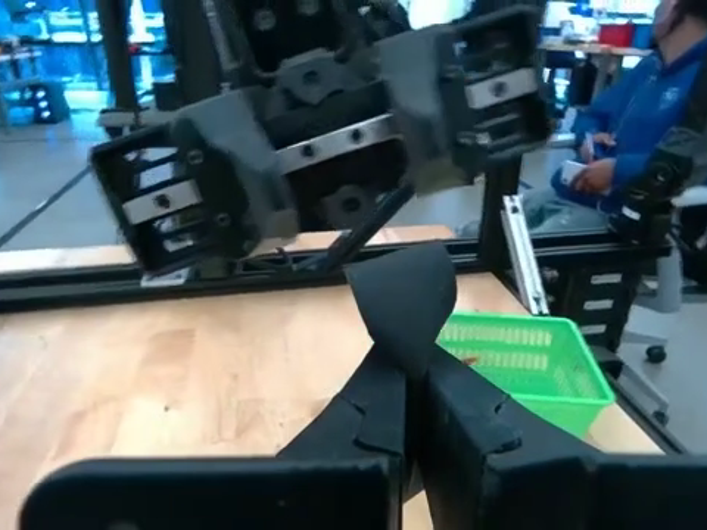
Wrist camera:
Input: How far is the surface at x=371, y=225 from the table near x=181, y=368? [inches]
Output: 10.5
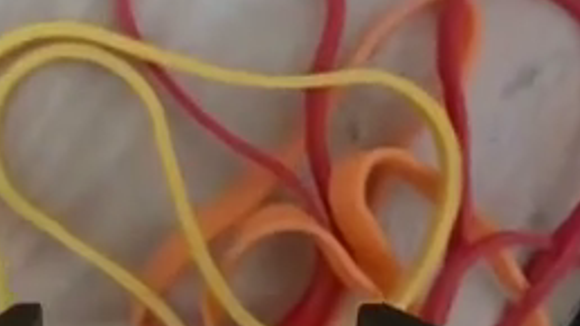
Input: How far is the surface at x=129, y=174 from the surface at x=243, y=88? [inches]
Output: 0.9
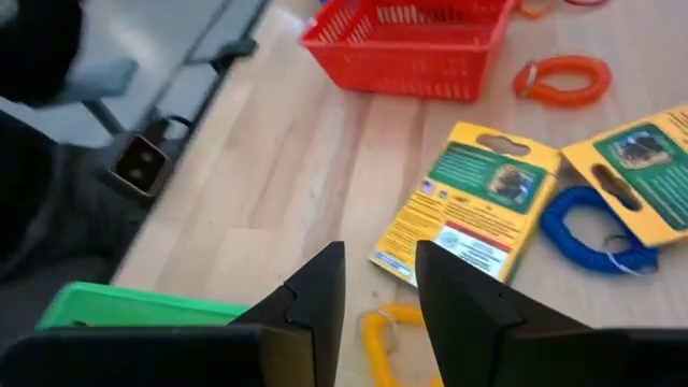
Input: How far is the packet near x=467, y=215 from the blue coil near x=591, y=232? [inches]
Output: 2.5
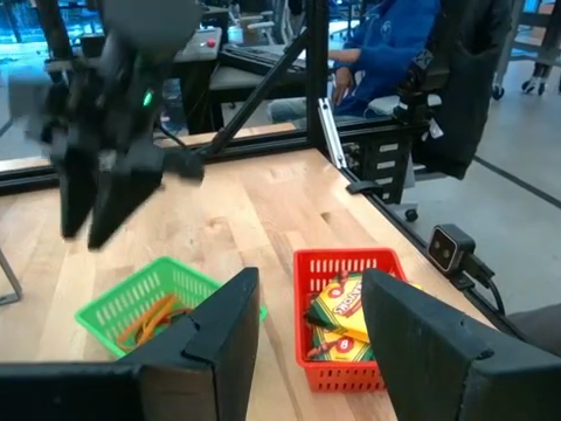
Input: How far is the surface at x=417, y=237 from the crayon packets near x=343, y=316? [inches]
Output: 9.0
